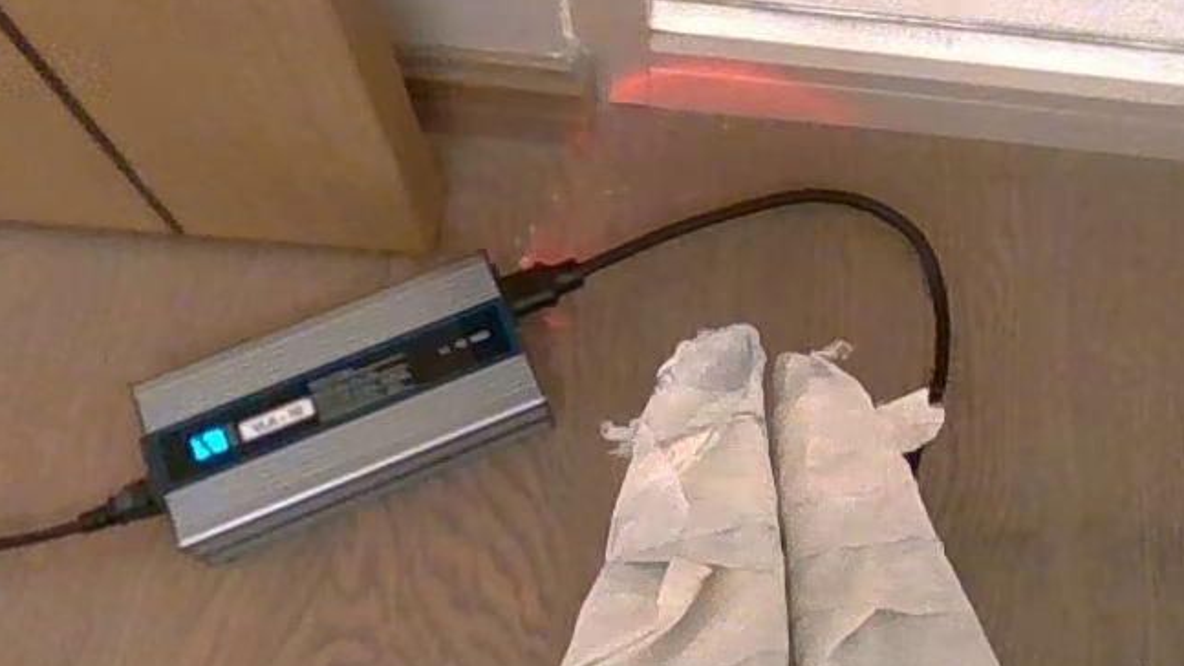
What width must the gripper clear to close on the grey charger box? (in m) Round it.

approx. 0.11m

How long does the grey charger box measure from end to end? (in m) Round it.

approx. 0.23m

